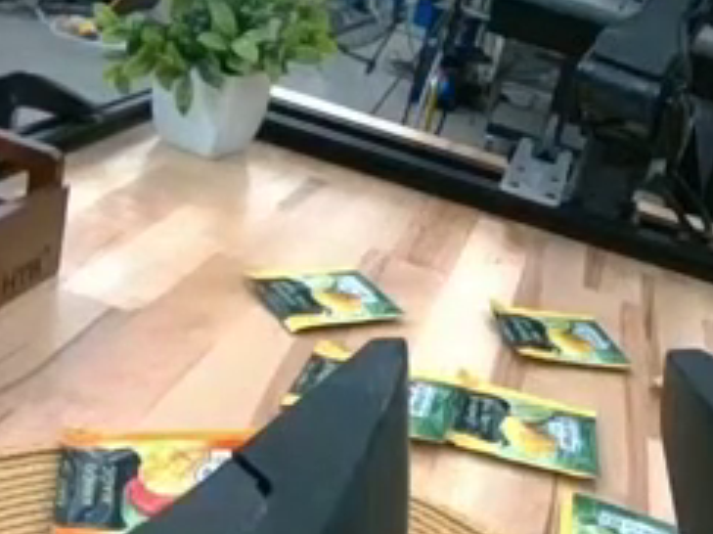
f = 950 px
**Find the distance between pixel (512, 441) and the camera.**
~49.0 cm

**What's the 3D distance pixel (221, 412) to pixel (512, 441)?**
~14.9 cm

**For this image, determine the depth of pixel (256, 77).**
~73.4 cm

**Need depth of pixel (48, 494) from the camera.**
~37.4 cm

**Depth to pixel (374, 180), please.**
~77.8 cm

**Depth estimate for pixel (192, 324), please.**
~51.3 cm

